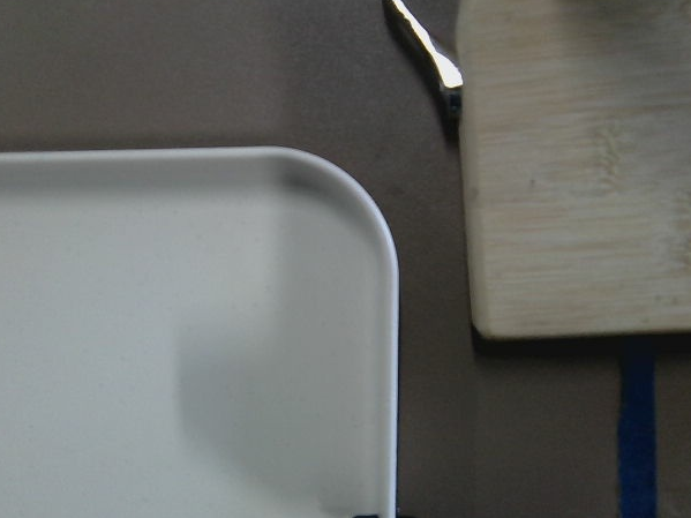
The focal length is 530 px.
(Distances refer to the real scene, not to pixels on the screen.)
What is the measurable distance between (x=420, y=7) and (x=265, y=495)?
145 millimetres

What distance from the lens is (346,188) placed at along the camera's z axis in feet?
0.486

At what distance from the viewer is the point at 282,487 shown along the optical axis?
0.156 m

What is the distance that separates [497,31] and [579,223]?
0.051 meters

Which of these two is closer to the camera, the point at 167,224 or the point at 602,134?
the point at 602,134

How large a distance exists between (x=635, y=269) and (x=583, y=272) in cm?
1.2

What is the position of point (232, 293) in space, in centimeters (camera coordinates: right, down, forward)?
(-3.3, 1.0, 15.7)

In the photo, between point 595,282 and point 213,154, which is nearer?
point 595,282

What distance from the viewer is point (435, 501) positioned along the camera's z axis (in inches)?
5.93

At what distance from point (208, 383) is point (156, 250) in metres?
0.043

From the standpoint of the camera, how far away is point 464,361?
0.148 m

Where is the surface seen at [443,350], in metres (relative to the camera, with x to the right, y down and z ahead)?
(0.027, 0.025, 0.149)

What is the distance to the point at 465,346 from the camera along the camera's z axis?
148mm

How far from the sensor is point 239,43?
0.496 ft

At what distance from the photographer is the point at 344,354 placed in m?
0.153

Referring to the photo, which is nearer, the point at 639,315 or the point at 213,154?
the point at 639,315

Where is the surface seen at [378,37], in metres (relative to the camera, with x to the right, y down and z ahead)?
(0.009, -0.061, 0.146)

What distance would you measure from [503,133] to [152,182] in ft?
0.326

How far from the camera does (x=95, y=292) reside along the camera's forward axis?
16.1 centimetres

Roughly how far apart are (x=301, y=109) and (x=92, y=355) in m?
0.097

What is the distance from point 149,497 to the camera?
160mm
